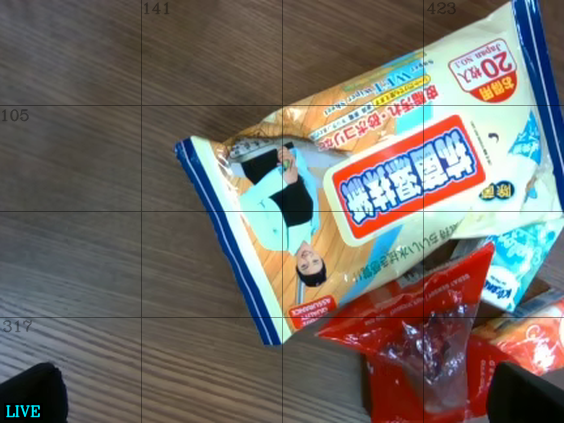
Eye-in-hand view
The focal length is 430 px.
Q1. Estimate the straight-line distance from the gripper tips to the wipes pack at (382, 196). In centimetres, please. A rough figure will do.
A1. 18 cm.

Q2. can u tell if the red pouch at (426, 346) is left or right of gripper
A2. Right.

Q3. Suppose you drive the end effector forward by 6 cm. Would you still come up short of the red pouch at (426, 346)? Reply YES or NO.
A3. YES.

